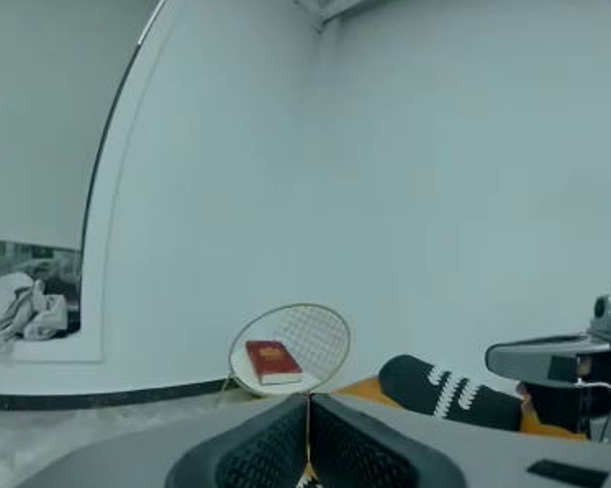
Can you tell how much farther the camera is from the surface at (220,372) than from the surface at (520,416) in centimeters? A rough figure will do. Around 84 cm.
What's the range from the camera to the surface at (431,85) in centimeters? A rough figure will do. Around 105 cm.
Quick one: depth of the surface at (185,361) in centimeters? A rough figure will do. Around 121 cm.
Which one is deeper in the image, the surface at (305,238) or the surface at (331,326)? The surface at (305,238).
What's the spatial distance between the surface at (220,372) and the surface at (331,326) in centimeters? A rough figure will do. Around 79 cm.
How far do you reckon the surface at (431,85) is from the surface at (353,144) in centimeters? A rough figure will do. Around 51 cm.
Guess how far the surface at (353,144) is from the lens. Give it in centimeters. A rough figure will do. Around 133 cm.
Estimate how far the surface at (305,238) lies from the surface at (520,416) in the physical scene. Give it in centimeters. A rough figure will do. Around 127 cm.
